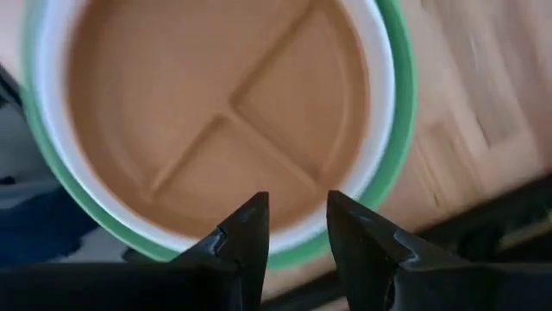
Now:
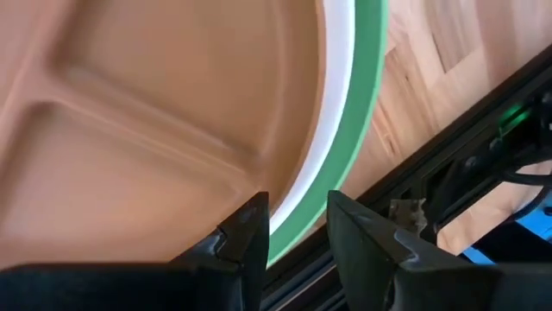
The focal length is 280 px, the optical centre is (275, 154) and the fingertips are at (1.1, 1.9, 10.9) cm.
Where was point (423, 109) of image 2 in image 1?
[468, 174]
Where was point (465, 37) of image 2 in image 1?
[508, 120]
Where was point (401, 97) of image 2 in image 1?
[446, 161]
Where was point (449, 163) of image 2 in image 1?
[490, 222]
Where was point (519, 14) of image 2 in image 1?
out of view
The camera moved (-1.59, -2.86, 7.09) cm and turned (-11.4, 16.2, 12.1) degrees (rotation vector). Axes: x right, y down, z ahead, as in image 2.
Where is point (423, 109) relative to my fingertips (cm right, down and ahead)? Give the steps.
Same point in image 1: (468, 174)
Lens distortion: small
Corrected for the turn = (468, 174) rotated by (11.4, -16.2, -12.1) degrees = (365, 91)
Shift in x = 365 - 423 = -58 px
Pixels from centre = 365 - 275 = 90 px
Depth = (focal length * move right - pixels from centre * move ahead) / shift = (280 * (-1.59) - 90 * 7.09) / (-58) = (-445.2 - 638.1) / (-58) = -1083.3 / (-58) = 18.7 cm
Right of the camera ≈ 10.1 cm
Down from the camera ≈ -3.0 cm
From the fingertips = (right, down, depth) - fingertips = (10.1, -3.0, 18.7) - (1.1, 1.9, 10.9) = (9.0, -4.9, 7.8) cm
Between the fingers? no
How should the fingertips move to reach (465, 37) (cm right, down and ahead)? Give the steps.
Same point in image 1: (508, 120)
Lens distortion: small
Corrected for the turn = (508, 120) rotated by (11.4, -16.2, -12.1) degrees = (390, 36)
Shift in x = 390 - 465 = -75 px
Pixels from centre = 390 - 275 = 115 px
Depth = (focal length * move right - pixels from centre * move ahead) / shift = (280 * (-1.59) - 115 * 7.09) / (-75) = (-445.2 - 815.35) / (-75) = -1260.55 / (-75) = 16.8 cm
Right of the camera = (x - centre x) * depth / focal length = (465 - 275) * 16.8 / 280 = 11.4 cm
Down from the camera = (y - centre y) * depth / focal length = (37 - 154) * 16.8 / 280 = -7.0 cm
From the fingertips = (right, down, depth) - fingertips = (11.4, -7.0, 16.8) - (1.1, 1.9, 10.9) = (10.3, -8.9, 5.9) cm
Between the fingers? no
